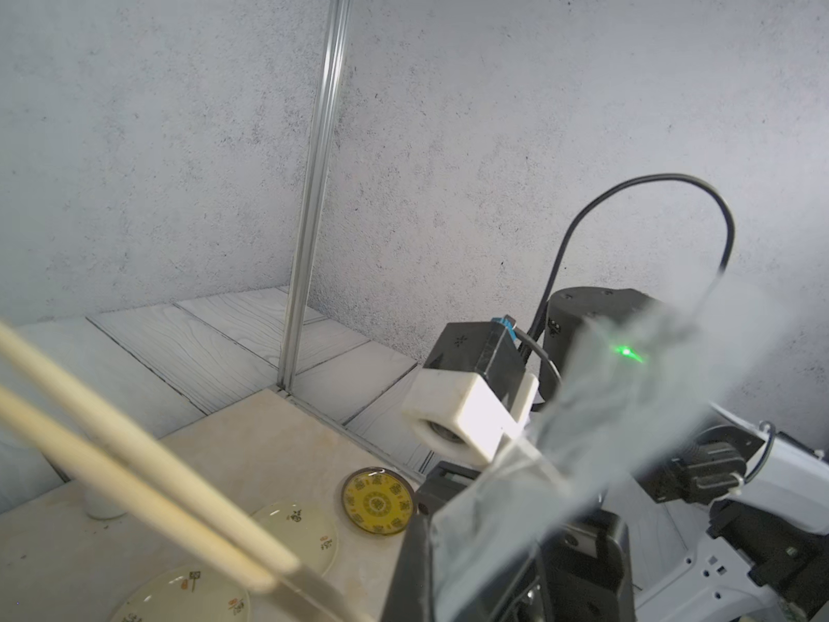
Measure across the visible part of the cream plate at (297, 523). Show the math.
Actual size ≈ 13.3 cm
Edge pixels: (275, 503), (335, 556)
Size in pixels = √((335 − 275)² + (556 − 503)²) = 80 px
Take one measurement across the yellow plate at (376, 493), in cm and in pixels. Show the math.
Actual size ≈ 12.2 cm
Edge pixels: (362, 528), (392, 472)
Size in pixels = √((392 − 362)² + (528 − 472)²) = 64 px
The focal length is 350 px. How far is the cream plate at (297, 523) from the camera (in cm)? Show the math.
Distance = focal length × actual size ÷ size in pixels = 350 × 13.3 ÷ 80 = 58.2 cm
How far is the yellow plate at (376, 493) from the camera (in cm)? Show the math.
Distance = focal length × actual size ÷ size in pixels = 350 × 12.2 ÷ 64 = 66.7 cm
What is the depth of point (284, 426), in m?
0.775
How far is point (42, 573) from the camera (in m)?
0.435
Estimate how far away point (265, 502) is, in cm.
60.7
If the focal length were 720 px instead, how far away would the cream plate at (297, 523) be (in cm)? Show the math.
Distance = focal length × actual size ÷ size in pixels = 720 × 13.3 ÷ 80 = 119.7 cm
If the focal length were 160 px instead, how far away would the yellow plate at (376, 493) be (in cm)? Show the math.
Distance = focal length × actual size ÷ size in pixels = 160 × 12.2 ÷ 64 = 30.5 cm
